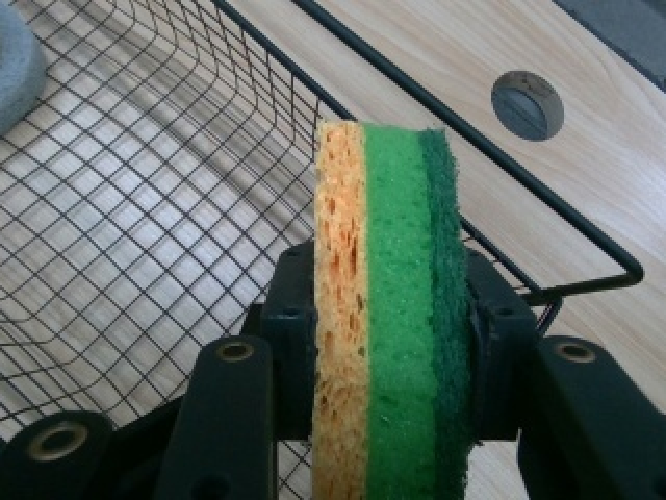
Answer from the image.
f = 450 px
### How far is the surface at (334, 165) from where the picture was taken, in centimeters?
8.4 cm

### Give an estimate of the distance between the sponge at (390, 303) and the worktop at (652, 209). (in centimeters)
27.5 cm

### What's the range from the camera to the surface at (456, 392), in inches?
2.9 in

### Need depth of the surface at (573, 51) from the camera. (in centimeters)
29.6 cm

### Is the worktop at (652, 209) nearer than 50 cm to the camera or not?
yes

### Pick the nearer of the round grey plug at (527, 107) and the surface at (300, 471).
the surface at (300, 471)

